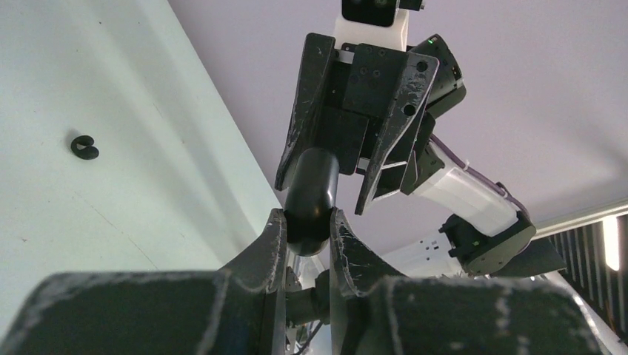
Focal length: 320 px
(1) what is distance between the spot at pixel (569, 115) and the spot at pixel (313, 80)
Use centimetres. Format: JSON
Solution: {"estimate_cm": 78.9}
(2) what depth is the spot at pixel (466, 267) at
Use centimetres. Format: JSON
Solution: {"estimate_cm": 49.8}
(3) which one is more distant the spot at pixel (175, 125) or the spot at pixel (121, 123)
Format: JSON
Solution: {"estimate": "spot at pixel (175, 125)"}
